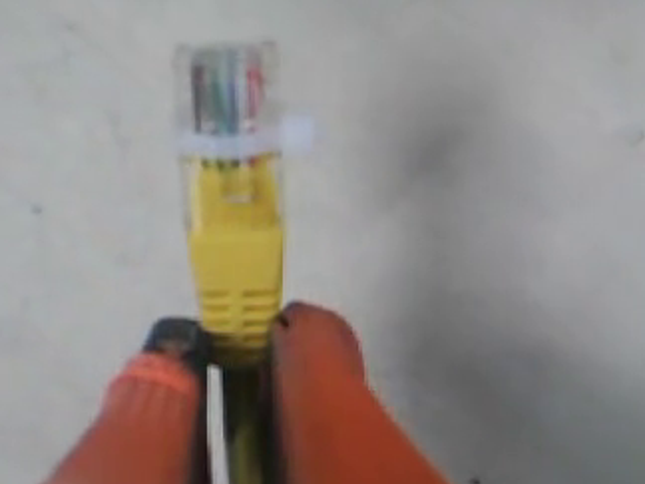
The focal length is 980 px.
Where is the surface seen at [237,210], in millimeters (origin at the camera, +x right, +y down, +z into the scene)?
(-9, -3, 108)

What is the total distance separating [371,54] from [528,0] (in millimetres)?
23

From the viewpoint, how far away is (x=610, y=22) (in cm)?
13.1

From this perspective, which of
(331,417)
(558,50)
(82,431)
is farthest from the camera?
(82,431)

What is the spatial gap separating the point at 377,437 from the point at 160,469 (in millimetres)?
20

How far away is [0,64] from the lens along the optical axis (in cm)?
15.2

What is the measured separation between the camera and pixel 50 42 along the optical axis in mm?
148

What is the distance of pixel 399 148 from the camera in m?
0.145

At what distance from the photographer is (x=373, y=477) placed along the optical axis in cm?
8.5

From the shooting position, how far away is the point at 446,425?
164mm

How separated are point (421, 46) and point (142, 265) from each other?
0.196 ft

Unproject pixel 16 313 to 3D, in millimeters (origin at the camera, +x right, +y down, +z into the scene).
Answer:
(-54, 13, 173)

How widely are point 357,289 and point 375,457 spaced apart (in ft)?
0.226

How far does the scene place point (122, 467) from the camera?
0.083 m

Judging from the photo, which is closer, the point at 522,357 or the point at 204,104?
the point at 204,104

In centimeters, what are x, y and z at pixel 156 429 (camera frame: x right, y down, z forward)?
(-1.5, 1.7, 9.0)

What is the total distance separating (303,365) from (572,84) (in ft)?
0.194

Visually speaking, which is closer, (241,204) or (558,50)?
(241,204)

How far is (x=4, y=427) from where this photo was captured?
0.185m

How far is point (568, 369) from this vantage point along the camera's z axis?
15.6cm

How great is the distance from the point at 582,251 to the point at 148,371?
0.073 m

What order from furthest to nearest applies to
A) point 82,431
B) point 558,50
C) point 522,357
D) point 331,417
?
point 82,431, point 522,357, point 558,50, point 331,417

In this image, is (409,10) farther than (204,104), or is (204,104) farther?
(409,10)
